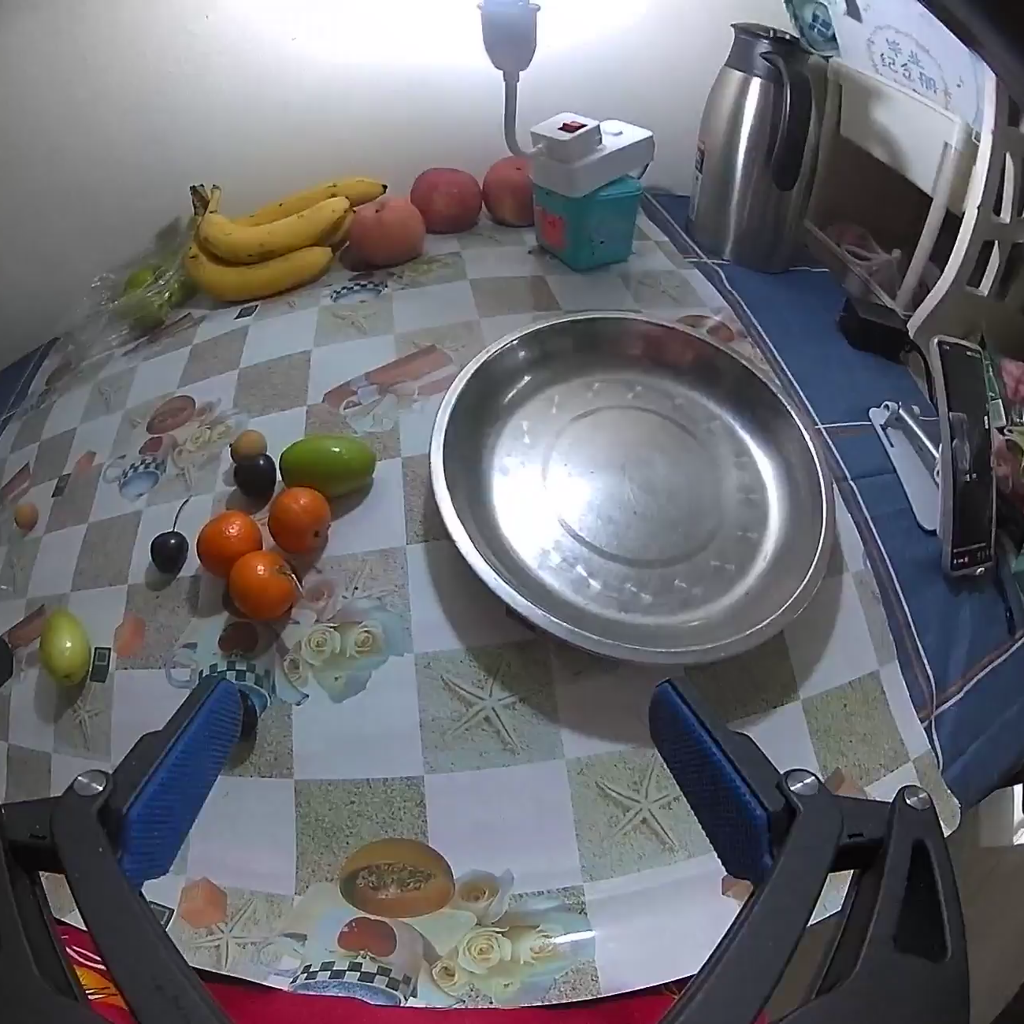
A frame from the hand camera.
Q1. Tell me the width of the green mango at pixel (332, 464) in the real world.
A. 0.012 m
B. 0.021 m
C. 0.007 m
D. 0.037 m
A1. D.

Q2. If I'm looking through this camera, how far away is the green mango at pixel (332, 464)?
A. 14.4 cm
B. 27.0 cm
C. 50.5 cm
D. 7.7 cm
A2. B.

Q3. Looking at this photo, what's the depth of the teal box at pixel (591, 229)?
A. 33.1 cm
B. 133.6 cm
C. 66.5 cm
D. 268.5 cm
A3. A.

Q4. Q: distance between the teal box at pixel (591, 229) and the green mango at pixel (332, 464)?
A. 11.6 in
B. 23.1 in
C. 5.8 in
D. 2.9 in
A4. A.

